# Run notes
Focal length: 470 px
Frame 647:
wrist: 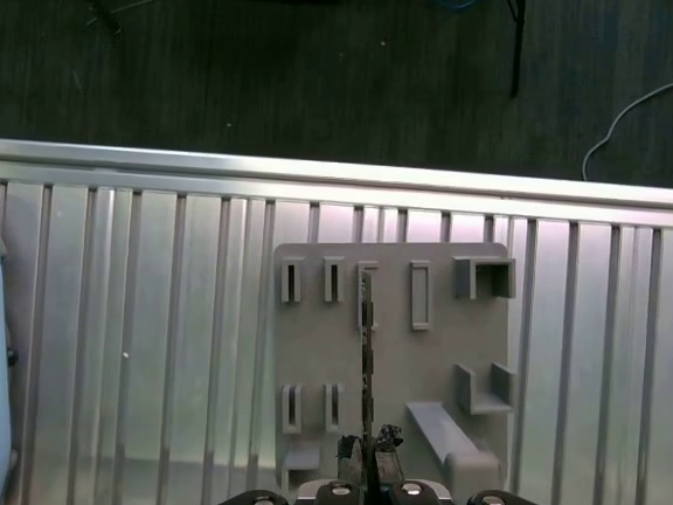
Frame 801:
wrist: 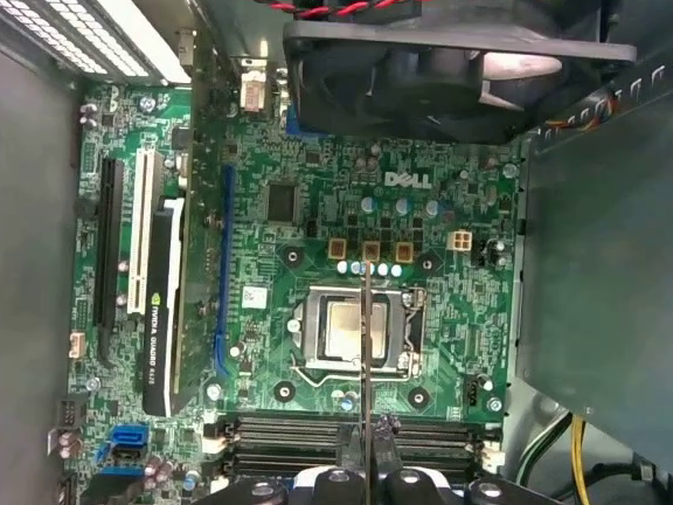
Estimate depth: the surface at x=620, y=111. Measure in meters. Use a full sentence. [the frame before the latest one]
Seen from the camera, the surface at x=620, y=111 lies at a depth of 1.283 meters.
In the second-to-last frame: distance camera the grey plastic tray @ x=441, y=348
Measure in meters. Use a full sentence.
The grey plastic tray @ x=441, y=348 has a depth from the camera of 0.410 meters.
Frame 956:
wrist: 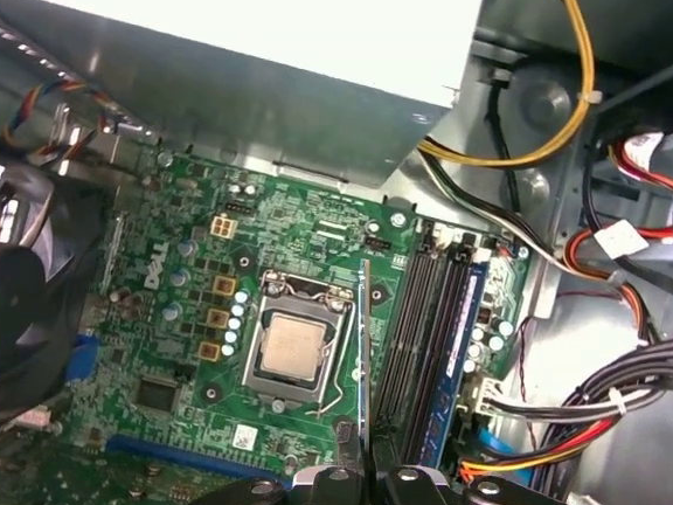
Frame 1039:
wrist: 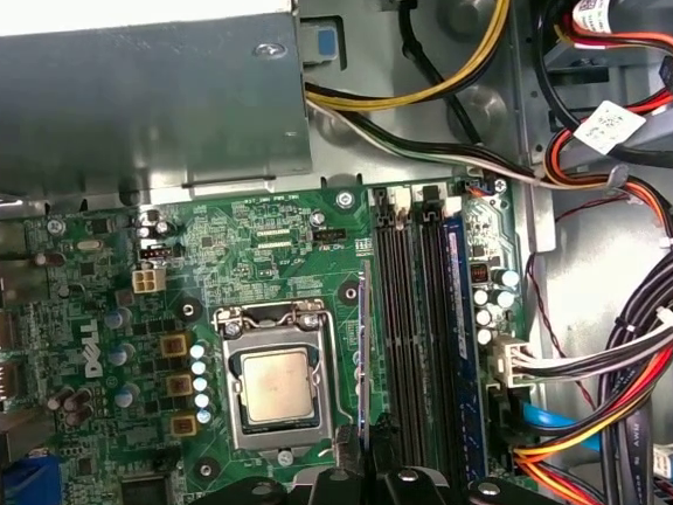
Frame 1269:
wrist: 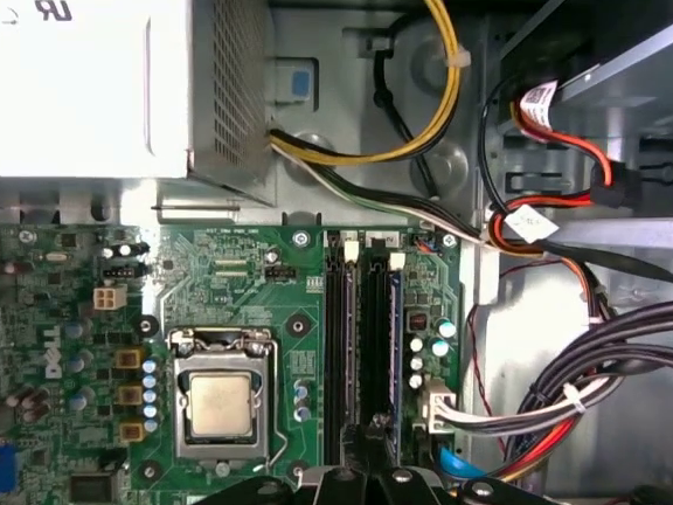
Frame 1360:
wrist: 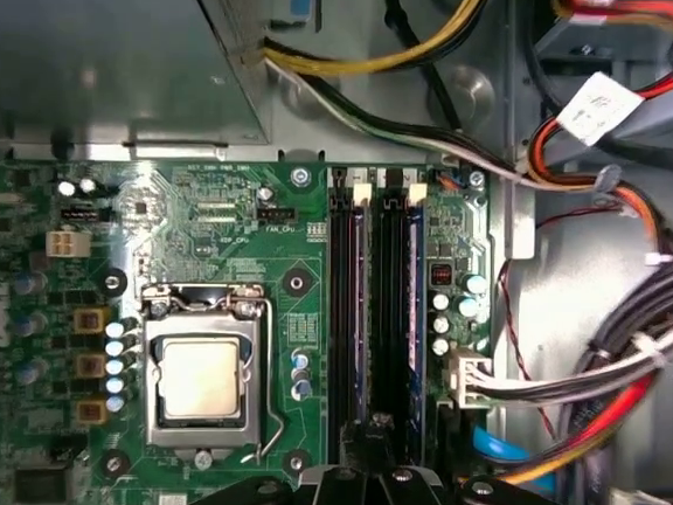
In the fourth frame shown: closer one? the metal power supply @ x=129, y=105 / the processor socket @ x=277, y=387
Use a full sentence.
Looking at the metal power supply @ x=129, y=105 and the processor socket @ x=277, y=387, what sits nearer the lens is the metal power supply.
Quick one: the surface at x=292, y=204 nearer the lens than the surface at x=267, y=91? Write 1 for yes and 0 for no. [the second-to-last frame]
0
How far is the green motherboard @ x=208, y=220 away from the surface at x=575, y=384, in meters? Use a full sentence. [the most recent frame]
The actual distance between the green motherboard @ x=208, y=220 and the surface at x=575, y=384 is close to 0.147 meters.
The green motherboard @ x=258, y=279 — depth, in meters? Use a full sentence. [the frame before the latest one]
The camera is separated from the green motherboard @ x=258, y=279 by 0.229 meters.
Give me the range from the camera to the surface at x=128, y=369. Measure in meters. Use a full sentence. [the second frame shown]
The picture puts the surface at x=128, y=369 at a depth of 0.253 meters.
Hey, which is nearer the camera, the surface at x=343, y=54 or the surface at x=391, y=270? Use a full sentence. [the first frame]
Between the surface at x=343, y=54 and the surface at x=391, y=270, the one closer to the camera is the surface at x=391, y=270.
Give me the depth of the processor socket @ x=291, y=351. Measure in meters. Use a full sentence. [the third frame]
The distance between the lens and the processor socket @ x=291, y=351 is 0.250 meters.
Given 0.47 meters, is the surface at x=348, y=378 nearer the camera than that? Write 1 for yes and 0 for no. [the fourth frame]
1
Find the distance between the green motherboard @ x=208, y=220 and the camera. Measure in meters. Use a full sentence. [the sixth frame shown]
The green motherboard @ x=208, y=220 lies at roughly 0.190 meters from the camera.
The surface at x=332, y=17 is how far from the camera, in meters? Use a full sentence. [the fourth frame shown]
From the lens, the surface at x=332, y=17 is about 0.228 meters away.
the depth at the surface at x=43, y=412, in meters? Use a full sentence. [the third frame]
The picture puts the surface at x=43, y=412 at a depth of 0.226 meters.
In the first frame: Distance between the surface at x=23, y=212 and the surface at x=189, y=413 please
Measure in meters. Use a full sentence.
The Euclidean distance from the surface at x=23, y=212 to the surface at x=189, y=413 measures 0.231 meters.
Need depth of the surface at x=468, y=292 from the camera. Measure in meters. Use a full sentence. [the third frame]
The surface at x=468, y=292 has a depth from the camera of 0.240 meters.
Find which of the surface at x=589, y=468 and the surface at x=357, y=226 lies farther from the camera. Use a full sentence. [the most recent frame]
Between the surface at x=589, y=468 and the surface at x=357, y=226, the one lying at greater depth is the surface at x=357, y=226.
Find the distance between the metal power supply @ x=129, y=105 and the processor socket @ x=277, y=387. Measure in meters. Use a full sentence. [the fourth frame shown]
The real-world distance between the metal power supply @ x=129, y=105 and the processor socket @ x=277, y=387 is approximately 0.140 meters.
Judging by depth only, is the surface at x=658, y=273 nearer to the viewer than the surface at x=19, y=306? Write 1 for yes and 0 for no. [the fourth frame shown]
1
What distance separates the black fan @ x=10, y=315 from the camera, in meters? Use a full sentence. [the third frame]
The black fan @ x=10, y=315 appears at a camera distance of 0.156 meters.
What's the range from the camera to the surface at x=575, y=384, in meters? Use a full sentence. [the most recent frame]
Relative to the camera, the surface at x=575, y=384 sits at a depth of 0.145 meters.
